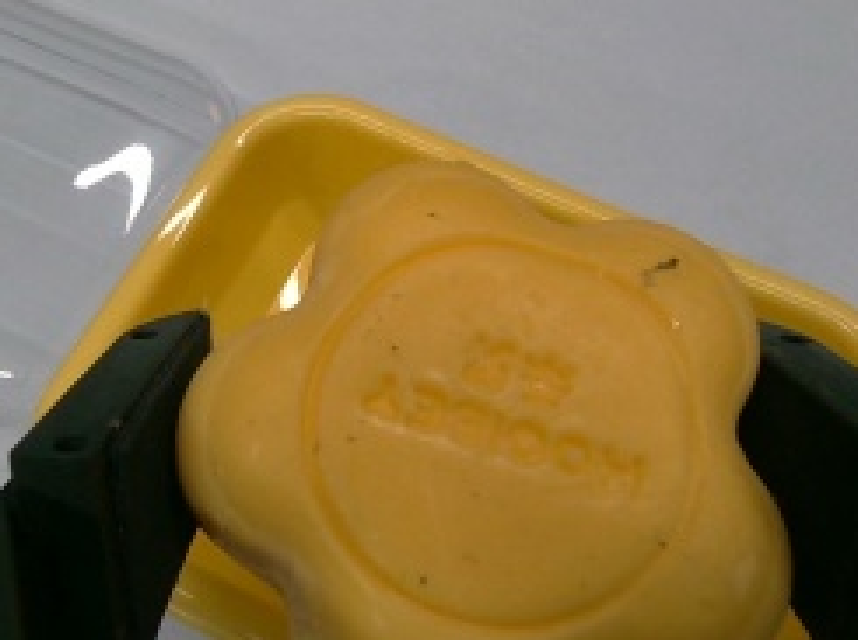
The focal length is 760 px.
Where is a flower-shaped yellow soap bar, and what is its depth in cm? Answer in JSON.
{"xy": [467, 470], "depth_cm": 6.0}
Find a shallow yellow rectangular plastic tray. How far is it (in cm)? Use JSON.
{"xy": [218, 264], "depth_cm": 14.2}
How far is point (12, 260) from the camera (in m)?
0.17
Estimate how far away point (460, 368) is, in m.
0.06
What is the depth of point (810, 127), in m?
0.18
